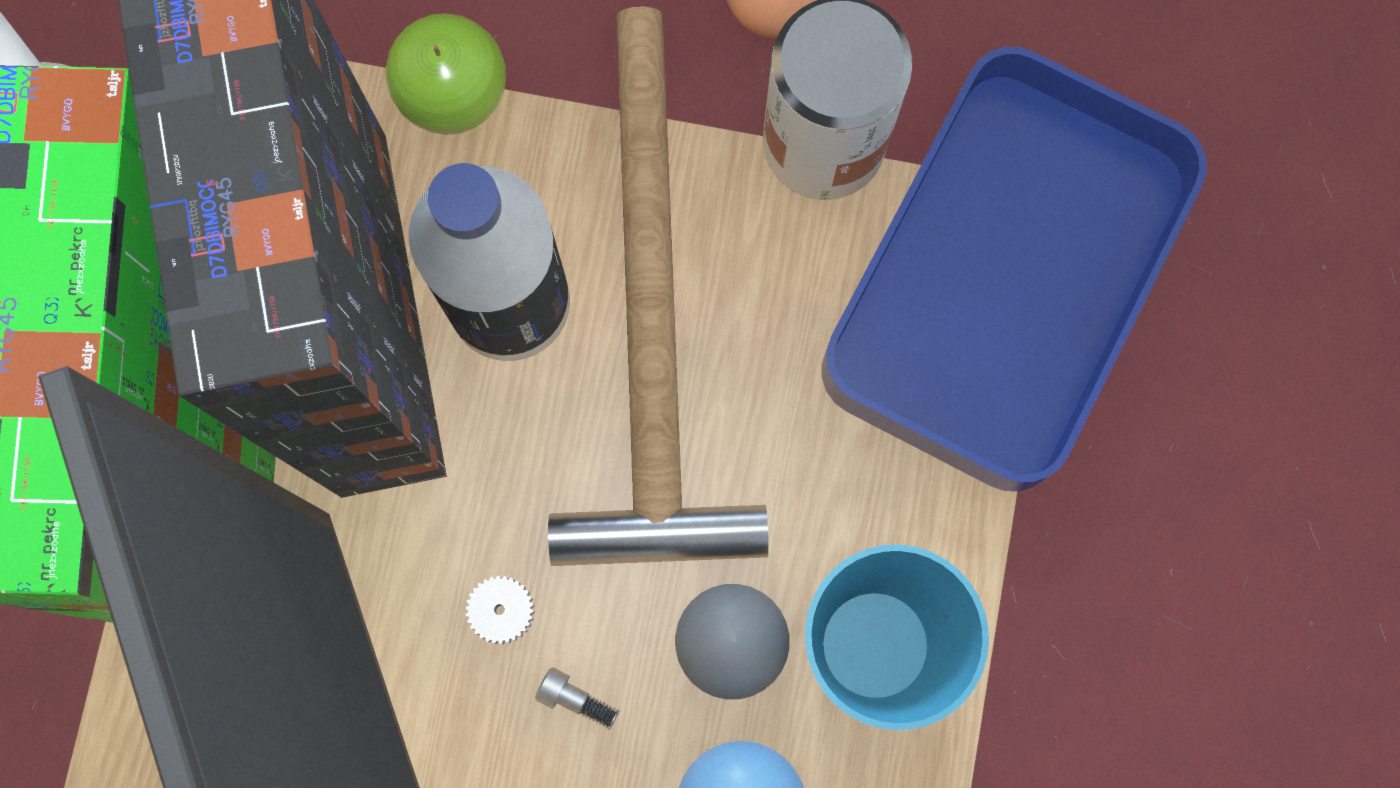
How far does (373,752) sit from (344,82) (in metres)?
0.311

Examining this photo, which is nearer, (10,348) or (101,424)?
(101,424)

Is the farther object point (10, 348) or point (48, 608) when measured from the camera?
point (48, 608)

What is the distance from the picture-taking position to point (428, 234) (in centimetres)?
77.3

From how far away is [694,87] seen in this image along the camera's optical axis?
94.7 cm

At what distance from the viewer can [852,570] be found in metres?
0.817

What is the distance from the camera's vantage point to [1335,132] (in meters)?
0.944

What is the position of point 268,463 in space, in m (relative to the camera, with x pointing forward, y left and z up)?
(0.893, 0.220, -0.035)

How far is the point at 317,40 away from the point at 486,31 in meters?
0.174

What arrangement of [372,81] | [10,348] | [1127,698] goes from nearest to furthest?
[10,348]
[1127,698]
[372,81]

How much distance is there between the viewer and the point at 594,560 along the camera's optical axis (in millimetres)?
880

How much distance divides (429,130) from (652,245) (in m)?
0.132

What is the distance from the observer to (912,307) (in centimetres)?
92.2

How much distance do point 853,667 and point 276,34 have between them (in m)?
0.432

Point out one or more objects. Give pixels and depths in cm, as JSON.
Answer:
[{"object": "box", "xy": [280, 240], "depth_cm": 62.9}, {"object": "can", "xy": [834, 96], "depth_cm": 81.8}]

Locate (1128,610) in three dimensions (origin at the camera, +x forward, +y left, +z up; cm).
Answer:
(89.6, -21.9, -11.1)

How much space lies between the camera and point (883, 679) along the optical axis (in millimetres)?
885

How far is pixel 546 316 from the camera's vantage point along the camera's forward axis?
2.845 feet
